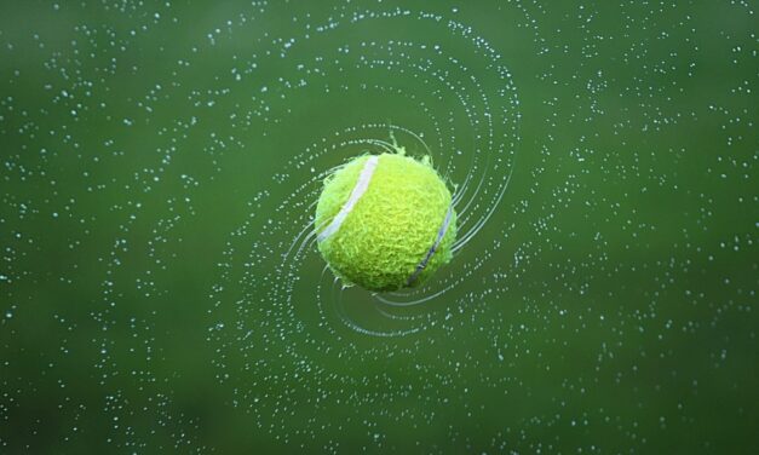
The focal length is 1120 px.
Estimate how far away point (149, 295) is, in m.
0.616
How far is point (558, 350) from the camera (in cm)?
68.0
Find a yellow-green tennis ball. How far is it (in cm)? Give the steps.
Position in the image: (385, 222)
Edge pixels: (317, 232), (453, 211)
Apparent size = √((453 - 317)² + (232 - 211)²) = 138 px
Actual size ≈ 6.7 cm
Distance from the camera = focal length · actual size / apparent size = 1120 · 6.7 / 138 = 54.4 cm
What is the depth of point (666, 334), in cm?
69.0
